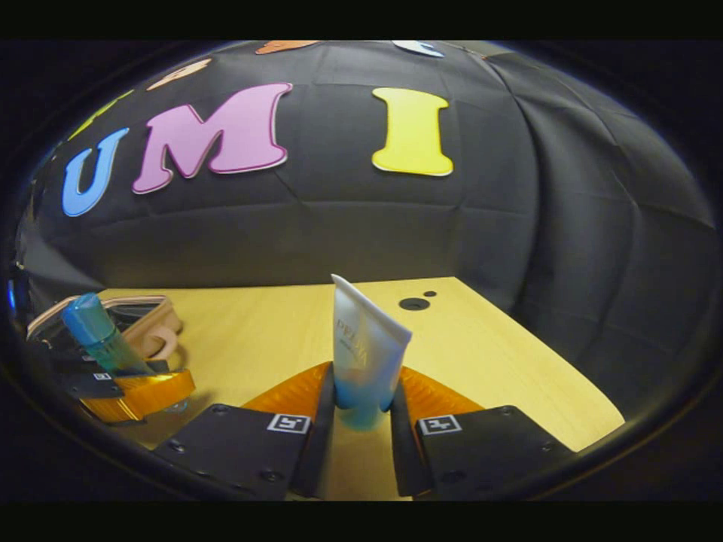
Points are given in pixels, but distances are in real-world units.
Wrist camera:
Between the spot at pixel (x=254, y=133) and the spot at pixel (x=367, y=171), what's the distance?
Around 248 mm.
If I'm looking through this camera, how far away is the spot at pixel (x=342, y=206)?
It's roughly 430 mm from the lens.
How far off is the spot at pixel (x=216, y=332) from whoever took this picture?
About 282 mm.
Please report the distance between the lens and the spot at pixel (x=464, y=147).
The spot at pixel (x=464, y=147) sits about 378 mm away.
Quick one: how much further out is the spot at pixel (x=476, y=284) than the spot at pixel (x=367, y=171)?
The gap is 171 mm.
